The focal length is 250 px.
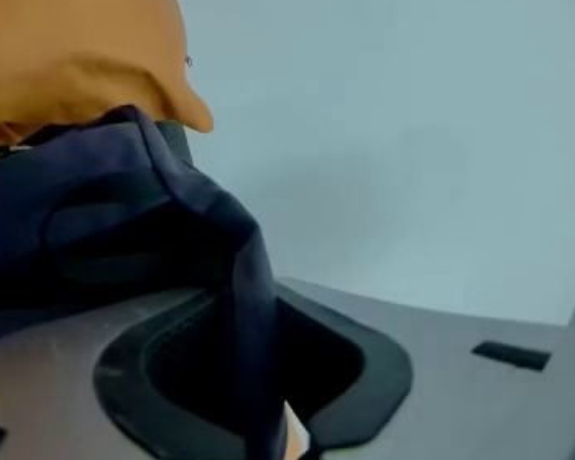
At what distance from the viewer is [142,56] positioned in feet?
0.442

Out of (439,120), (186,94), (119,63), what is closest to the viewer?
(119,63)

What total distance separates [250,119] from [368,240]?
301 millimetres

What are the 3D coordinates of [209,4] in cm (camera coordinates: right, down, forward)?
(-11.0, -34.1, 26.2)

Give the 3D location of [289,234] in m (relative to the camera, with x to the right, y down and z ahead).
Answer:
(0.004, 0.007, 0.431)

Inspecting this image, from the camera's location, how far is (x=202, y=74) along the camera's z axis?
30.7 cm

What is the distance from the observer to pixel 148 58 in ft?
0.461

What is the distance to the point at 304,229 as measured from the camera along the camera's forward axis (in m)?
0.433

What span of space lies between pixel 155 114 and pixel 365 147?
0.336m

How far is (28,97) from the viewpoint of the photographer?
3.90 inches

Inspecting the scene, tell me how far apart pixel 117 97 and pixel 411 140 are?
452 millimetres

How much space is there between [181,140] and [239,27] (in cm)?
20.2

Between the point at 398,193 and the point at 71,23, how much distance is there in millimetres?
503

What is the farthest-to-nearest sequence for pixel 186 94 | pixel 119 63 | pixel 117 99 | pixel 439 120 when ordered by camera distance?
1. pixel 439 120
2. pixel 186 94
3. pixel 117 99
4. pixel 119 63

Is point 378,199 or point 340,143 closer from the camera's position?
point 340,143

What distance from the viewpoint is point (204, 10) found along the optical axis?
265 millimetres

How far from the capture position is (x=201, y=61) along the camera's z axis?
11.74 inches

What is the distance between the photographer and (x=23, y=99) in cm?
9.8

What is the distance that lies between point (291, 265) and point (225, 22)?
16.65 inches

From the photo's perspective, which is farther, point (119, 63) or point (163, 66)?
point (163, 66)

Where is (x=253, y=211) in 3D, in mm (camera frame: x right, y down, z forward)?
(-54, -30, 405)

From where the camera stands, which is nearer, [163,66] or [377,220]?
[163,66]

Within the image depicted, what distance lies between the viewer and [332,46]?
32.7 cm
